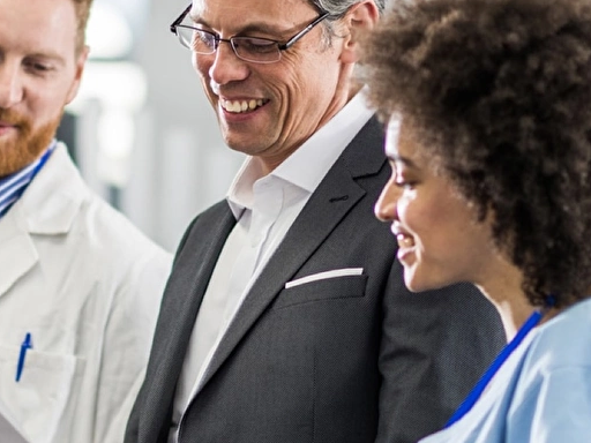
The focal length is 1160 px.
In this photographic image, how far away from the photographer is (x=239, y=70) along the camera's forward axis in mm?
1676

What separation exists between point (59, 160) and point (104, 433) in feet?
1.87

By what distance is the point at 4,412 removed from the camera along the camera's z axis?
1.29 m

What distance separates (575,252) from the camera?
1111 millimetres

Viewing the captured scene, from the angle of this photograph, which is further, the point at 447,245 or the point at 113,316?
the point at 113,316

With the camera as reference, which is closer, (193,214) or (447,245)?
(447,245)

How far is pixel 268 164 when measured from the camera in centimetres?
183

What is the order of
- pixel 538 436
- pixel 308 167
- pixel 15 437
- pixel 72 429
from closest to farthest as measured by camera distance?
pixel 538 436 → pixel 15 437 → pixel 308 167 → pixel 72 429

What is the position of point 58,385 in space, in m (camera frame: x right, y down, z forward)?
(-0.43, 0.30, 2.08)

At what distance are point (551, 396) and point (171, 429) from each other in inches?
32.0

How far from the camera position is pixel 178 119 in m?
4.39

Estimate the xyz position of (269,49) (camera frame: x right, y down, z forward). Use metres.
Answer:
(-0.04, -0.25, 1.68)

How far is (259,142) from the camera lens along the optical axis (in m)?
1.72

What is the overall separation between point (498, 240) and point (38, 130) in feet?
4.26

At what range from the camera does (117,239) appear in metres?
2.24

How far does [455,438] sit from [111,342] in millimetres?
1089

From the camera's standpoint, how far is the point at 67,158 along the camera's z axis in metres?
2.35

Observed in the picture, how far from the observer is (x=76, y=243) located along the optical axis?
2232 mm

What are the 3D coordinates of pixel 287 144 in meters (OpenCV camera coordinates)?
(-0.01, -0.12, 1.76)

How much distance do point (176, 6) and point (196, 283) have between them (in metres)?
2.74

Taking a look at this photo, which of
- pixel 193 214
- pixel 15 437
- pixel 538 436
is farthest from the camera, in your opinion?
pixel 193 214

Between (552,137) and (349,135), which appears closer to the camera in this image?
(552,137)

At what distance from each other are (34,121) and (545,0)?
4.30 feet
